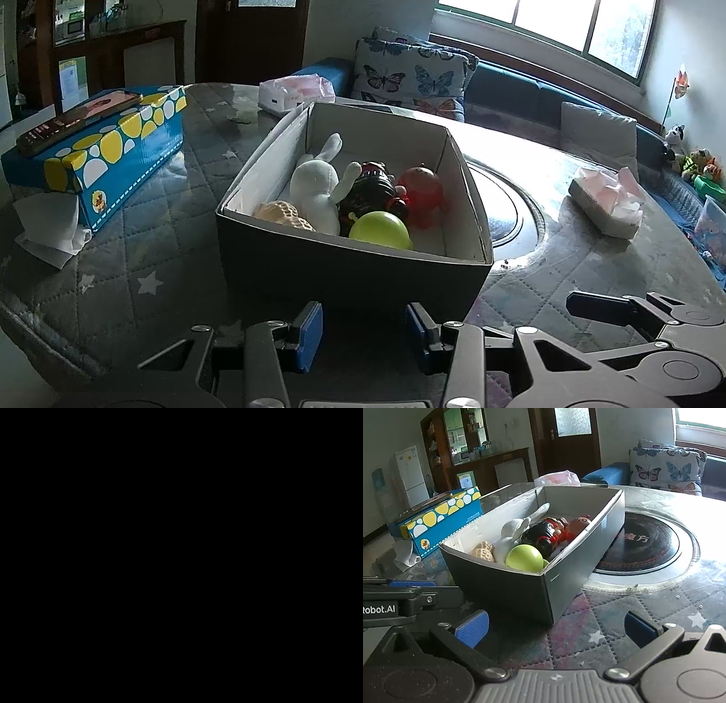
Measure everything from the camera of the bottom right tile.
Input: Do you think the red round doll @ (x=576, y=526) or the dark open box @ (x=511, y=589) is closer to the camera?
Output: The dark open box
Input: Of the spot at (x=716, y=598) and the white plush rabbit @ (x=513, y=532), is the latter farther from the camera?
Output: Yes
Input: Is the camera closer to the round hotplate @ (x=644, y=546) than to the green ball @ (x=524, y=558)?
Output: No
Input: Compute the depth of the blue dotted carton @ (x=439, y=519) in camera coordinates.
Output: 43.8 centimeters
Input: Estimate depth: the spot at (x=573, y=445).
Output: 231.4 centimeters
